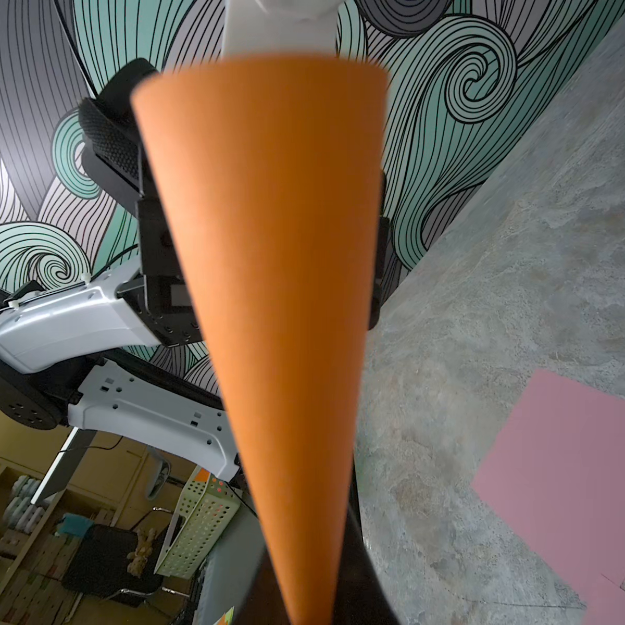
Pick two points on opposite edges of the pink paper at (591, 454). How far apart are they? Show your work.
True size ≈ 11.7 cm
Edge pixels: (535, 551), (623, 400)
Apparent size = √((623 − 535)² + (551 − 400)²) = 175 px
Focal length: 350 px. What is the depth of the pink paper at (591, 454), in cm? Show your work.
Distance from the camera = focal length × true size / apparent size = 350 × 11.7 / 175 = 23.4 cm
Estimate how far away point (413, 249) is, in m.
0.658
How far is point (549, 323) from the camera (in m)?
0.329
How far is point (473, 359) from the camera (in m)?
0.389
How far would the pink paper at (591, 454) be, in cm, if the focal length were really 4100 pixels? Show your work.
Distance from the camera = focal length × true size / apparent size = 4100 × 11.7 / 175 = 274.1 cm
